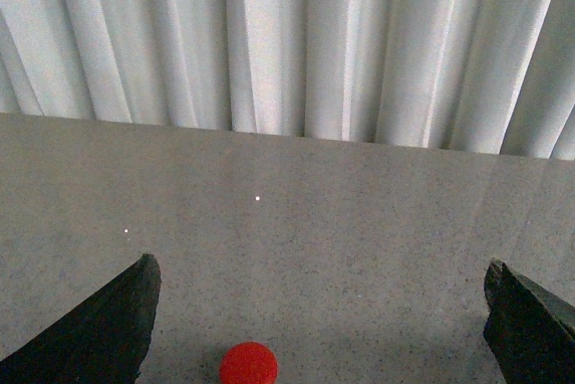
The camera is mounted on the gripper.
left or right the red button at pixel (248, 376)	left
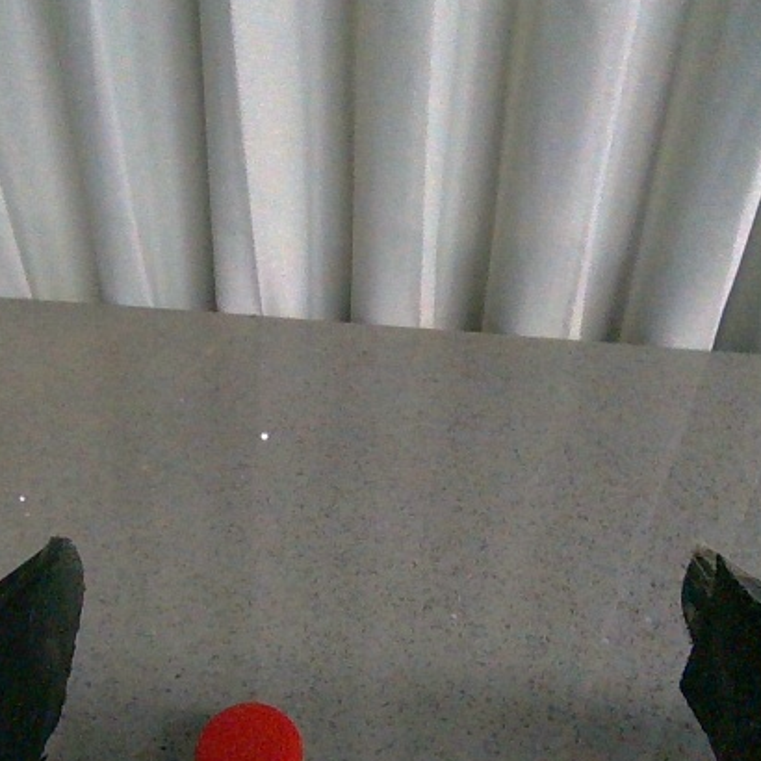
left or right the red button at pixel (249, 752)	left
